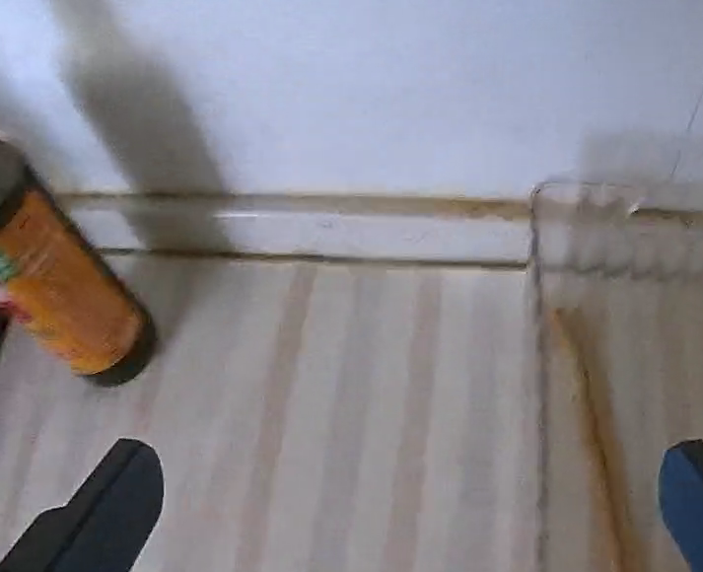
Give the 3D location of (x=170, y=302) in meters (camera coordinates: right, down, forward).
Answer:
(-0.121, 0.011, 0.386)

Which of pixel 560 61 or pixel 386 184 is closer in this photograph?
pixel 560 61

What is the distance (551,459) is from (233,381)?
189 mm

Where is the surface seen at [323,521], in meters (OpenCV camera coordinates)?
(-0.017, 0.126, 0.305)

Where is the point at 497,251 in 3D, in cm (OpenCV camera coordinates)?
(8.8, -2.0, 35.3)

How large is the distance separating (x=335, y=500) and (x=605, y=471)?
14.6 cm

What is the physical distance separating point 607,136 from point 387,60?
116 mm

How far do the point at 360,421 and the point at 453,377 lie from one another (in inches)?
2.28

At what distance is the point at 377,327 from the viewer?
35.6 centimetres

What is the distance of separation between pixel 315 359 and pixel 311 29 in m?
0.187

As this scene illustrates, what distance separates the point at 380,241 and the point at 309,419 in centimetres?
11.7

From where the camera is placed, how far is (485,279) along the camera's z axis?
1.169 feet

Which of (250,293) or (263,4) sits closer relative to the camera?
(263,4)

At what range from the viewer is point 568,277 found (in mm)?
346

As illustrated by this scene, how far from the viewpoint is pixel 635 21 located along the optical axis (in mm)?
216

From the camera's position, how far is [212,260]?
0.398 meters

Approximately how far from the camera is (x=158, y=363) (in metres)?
0.364

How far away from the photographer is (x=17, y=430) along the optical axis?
343 millimetres

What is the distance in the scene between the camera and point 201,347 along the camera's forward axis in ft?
1.202

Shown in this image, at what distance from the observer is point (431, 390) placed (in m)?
0.331

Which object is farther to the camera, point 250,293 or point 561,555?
point 250,293
